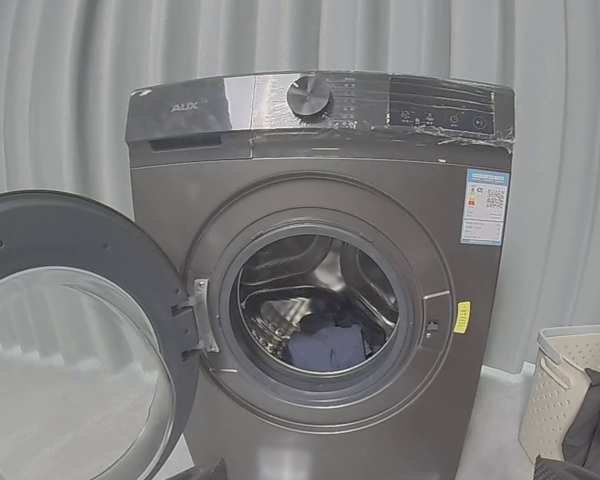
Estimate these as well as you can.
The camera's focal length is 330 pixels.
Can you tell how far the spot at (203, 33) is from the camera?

About 38.1 inches.

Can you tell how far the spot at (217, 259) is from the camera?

About 21.1 inches.

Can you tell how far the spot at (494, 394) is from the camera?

About 36.1 inches.

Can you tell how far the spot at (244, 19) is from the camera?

About 37.5 inches.

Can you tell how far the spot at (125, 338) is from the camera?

About 16.5 inches.

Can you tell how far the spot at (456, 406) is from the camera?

About 19.5 inches.

